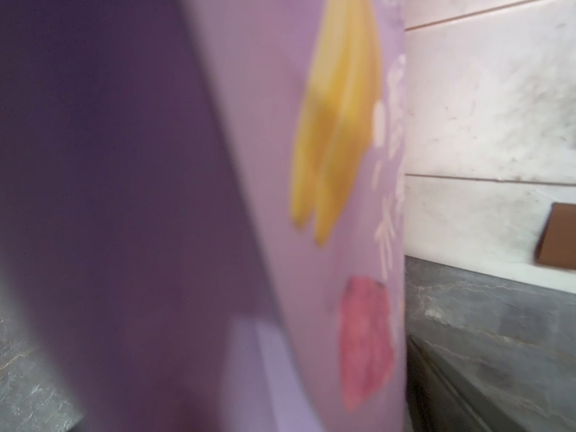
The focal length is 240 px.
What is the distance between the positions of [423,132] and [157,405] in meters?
0.165

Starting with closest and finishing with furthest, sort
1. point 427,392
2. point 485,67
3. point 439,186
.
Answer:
point 427,392
point 485,67
point 439,186

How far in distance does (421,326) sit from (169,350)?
0.157m

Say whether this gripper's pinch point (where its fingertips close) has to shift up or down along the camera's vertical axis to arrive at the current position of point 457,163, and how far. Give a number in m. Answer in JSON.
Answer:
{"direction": "up", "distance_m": 0.078}

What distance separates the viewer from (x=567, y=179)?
4.64 inches

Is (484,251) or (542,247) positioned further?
(484,251)

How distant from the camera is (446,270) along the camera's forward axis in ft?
0.610

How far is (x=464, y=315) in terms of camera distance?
0.522 ft

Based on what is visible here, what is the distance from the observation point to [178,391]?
0.234ft

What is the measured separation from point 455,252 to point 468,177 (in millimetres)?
60

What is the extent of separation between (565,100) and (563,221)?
6.1 cm

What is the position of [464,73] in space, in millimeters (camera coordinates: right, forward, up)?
(84, 114, 64)

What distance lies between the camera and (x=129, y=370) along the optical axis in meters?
0.075

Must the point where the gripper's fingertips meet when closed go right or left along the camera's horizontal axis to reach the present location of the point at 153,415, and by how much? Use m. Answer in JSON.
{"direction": "left", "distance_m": 0.041}

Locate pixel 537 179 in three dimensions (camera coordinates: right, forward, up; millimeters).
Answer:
(130, 124, 18)

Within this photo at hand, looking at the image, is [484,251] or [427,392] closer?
[427,392]

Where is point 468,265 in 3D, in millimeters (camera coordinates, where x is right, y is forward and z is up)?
(132, 176, -33)

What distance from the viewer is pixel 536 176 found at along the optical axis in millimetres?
124

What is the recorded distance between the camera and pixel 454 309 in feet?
0.537

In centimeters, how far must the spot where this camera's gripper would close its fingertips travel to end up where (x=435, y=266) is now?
15.0

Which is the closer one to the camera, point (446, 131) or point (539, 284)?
point (446, 131)

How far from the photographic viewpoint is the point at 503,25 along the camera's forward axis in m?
0.098

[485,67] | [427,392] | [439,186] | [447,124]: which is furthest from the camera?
[439,186]

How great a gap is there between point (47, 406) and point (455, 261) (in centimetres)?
32.0

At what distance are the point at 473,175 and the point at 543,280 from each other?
0.281 feet

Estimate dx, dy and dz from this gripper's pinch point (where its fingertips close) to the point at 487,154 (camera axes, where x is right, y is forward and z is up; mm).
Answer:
(106, 33, 80)

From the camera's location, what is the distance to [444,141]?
0.445 feet
